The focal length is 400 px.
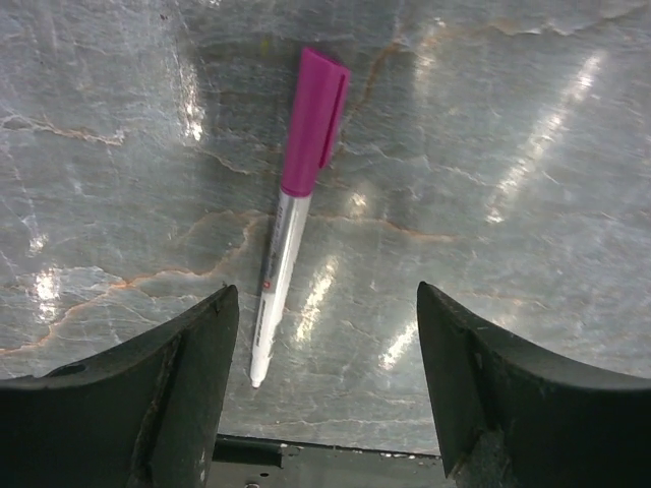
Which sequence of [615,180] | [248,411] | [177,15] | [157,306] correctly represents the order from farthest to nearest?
[248,411]
[157,306]
[615,180]
[177,15]

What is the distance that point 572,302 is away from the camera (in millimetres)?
186

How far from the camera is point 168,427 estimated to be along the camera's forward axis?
0.09m

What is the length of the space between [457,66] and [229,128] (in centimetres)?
7.1

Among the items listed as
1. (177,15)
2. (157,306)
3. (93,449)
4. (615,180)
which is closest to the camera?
(93,449)

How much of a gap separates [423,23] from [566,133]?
62 mm

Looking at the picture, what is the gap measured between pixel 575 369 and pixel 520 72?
0.09 meters

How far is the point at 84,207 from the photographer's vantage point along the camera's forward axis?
0.14 m

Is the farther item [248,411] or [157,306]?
[248,411]

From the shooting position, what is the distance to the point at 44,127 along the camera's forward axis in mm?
121

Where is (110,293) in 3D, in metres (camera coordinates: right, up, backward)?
(-0.093, -0.020, -0.167)

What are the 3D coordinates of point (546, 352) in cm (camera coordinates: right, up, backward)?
(4.5, -2.3, -8.3)

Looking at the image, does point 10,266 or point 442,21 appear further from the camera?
point 10,266

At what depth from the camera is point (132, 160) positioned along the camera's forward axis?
0.13m

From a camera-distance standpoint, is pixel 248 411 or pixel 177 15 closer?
pixel 177 15

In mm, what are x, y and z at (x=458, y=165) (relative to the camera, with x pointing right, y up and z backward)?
(43, 27, -137)

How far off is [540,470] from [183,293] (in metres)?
0.14

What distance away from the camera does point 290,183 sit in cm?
13.2

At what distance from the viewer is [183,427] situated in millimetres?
98

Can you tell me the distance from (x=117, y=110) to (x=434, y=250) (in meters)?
0.12

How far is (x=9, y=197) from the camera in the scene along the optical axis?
0.14m

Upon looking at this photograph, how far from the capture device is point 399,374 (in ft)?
0.71

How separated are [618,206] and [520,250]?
0.04m
